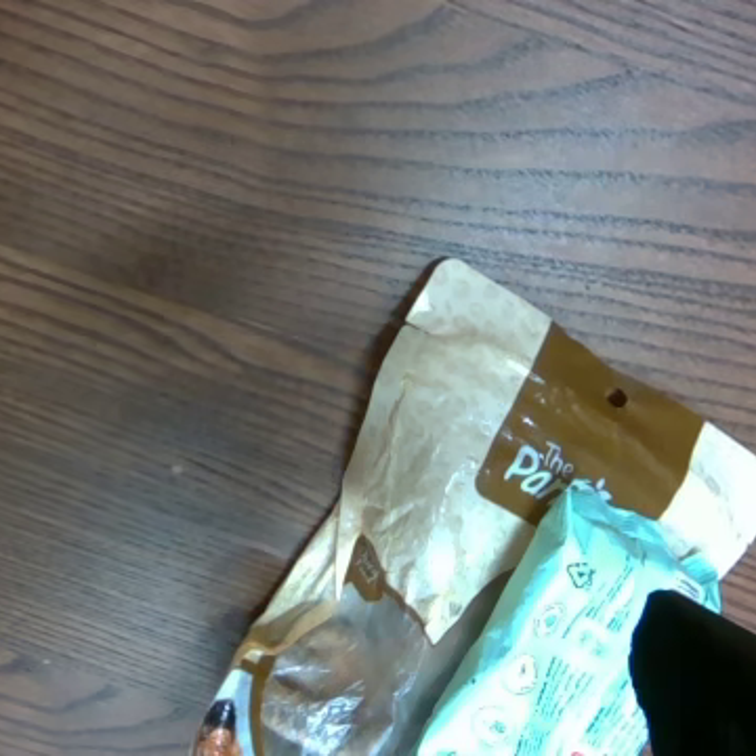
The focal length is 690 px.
The forward offset of the teal-and-white plastic packet at column 538, row 696 from the gripper's fingertips along the approach axis is 7.8 centimeters.
The off-center distance of the teal-and-white plastic packet at column 538, row 696 from the gripper centerline is 7.6 centimeters right.
Measured from the fingertips, the shiny crinkled plastic wrapper is 14.3 centimeters away.
